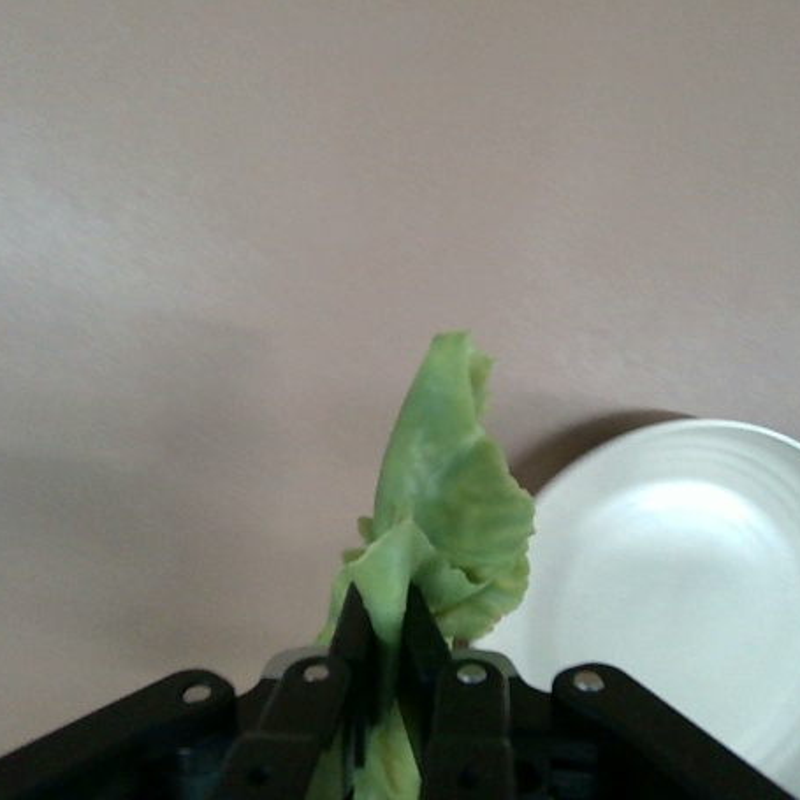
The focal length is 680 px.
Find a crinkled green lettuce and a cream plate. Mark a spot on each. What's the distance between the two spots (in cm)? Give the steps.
Crinkled green lettuce: pixel (450, 526), depth ≈ 13.9 cm
Cream plate: pixel (707, 561), depth ≈ 30.9 cm
Difference in the image plane ≈ 13.2 cm
Depth difference = 30.9 - 13.9 = 17.0 cm
Total distance = √(difference in the image plane² + depth difference²) = √(13.2² + 17.0²) = 21.5 cm
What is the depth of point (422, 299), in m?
0.290
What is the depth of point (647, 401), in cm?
30.8
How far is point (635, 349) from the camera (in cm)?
30.6
